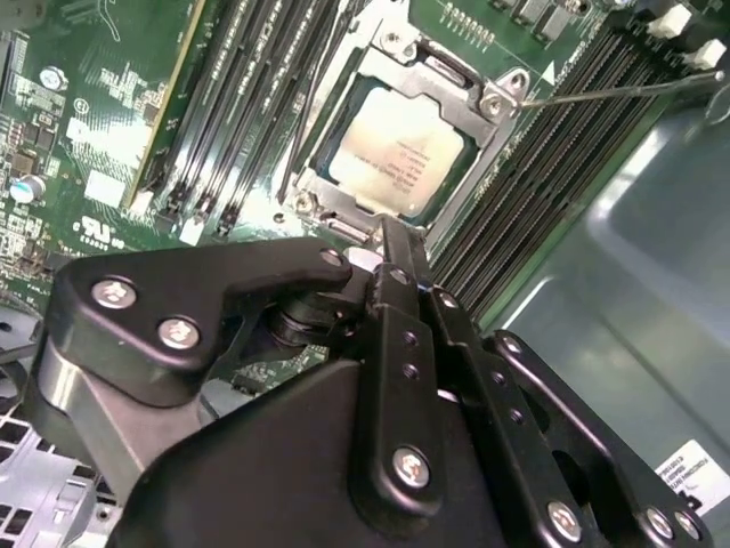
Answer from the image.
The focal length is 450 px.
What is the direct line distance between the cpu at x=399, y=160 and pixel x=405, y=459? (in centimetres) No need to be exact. My estimate is 14 cm.
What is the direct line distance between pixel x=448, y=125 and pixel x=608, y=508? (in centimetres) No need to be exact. My estimate is 14 cm.
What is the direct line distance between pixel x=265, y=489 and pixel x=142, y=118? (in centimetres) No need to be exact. My estimate is 16 cm.
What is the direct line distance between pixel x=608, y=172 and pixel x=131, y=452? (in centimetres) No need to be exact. My estimate is 21 cm.
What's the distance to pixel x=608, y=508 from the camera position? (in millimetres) Approximately 85 mm.
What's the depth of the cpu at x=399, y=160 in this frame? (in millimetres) Somewhere near 180 mm.
